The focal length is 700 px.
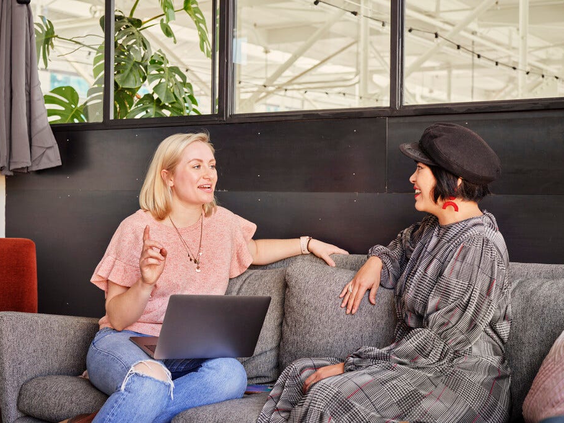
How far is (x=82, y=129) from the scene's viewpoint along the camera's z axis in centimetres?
371

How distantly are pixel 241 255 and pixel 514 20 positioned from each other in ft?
7.34

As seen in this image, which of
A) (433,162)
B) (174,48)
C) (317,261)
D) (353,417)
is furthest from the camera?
(174,48)

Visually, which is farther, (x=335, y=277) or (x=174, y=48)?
(x=174, y=48)

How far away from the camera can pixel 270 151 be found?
3.15 metres

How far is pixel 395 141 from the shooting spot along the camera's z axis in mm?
2849

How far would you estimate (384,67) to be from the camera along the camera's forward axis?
3151 mm

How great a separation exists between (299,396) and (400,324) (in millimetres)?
406

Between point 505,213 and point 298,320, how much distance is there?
0.89 meters

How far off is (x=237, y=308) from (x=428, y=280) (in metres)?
0.59

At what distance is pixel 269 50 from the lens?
3650 millimetres

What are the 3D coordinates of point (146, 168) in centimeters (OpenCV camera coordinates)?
(-68, -22, 351)

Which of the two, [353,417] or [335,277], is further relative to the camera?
[335,277]

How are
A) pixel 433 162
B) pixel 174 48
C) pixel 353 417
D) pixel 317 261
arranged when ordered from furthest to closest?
1. pixel 174 48
2. pixel 317 261
3. pixel 433 162
4. pixel 353 417

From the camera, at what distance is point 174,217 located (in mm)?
2609

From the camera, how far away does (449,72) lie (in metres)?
4.43

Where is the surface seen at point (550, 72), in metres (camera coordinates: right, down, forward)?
(1.22, -0.63, 3.19)

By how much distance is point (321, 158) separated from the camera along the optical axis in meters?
3.03

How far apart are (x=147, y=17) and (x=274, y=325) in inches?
79.4

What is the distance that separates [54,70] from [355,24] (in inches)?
68.5

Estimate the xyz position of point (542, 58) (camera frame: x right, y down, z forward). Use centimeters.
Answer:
(135, -79, 363)

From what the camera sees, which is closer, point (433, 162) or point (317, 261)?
point (433, 162)

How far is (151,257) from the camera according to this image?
211 cm
